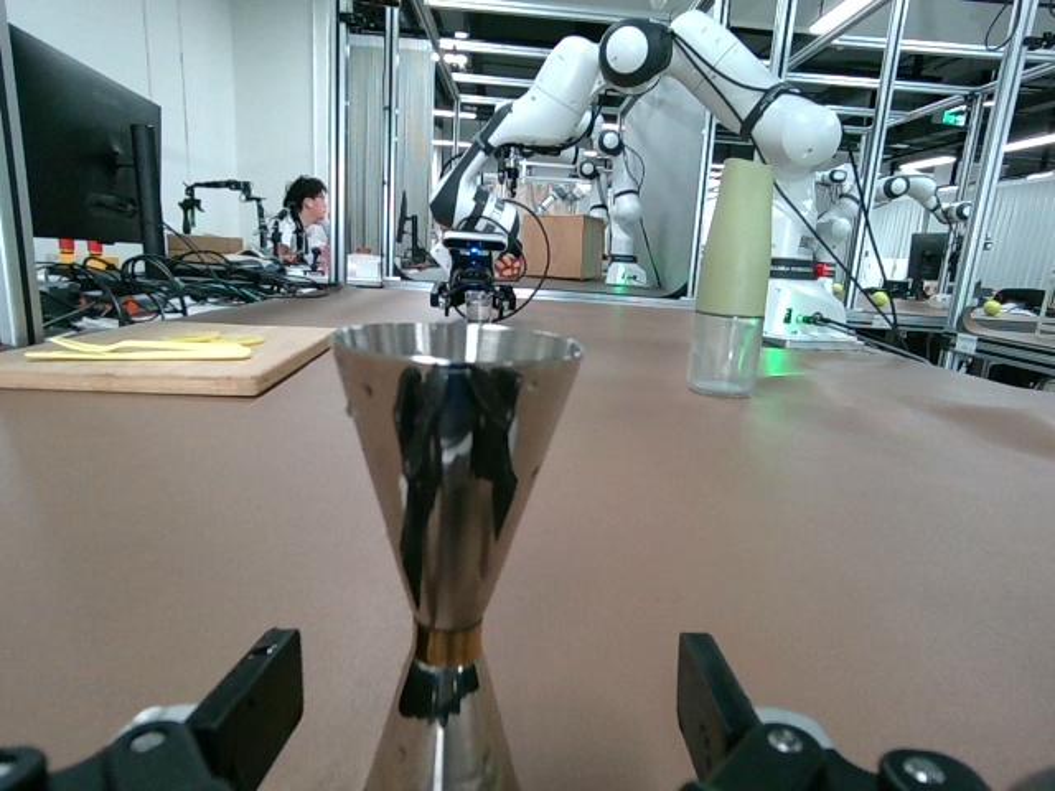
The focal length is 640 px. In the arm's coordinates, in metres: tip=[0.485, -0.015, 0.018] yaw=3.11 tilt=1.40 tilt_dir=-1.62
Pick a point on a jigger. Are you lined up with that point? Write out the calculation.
Jigger: pixel (455, 402)
Where the gripper would land if lowered straight down: (489, 751)
Gap right in the picture ≈ -0.006 m
Gap up in the picture ≈ -0.042 m (as if seen from straight overhead; perspective puts the point's pixel above the landing spot)
Picture right, in the arm's axes = (cos(yaw), sin(yaw)) = (cos(3.11), sin(3.11)) = (-1.000, 0.032)
Picture up, in the arm's axes = (-sin(yaw), cos(yaw)) = (-0.032, -1.000)
Move = gap right × picture right + gap up × picture up = -0.006 × (-1.000, 0.032) + (-0.042) × (-0.032, -1.000) = (0.007, 0.042) m
Goal = tip + move = (0.485, -0.015) + (0.007, 0.042) = (0.492, 0.027) m
Length of the move = √(0.007² + 0.042²) = 0.043 m
Lined up (within 0.02 m)? 0.043 ≥ 0.02, so no
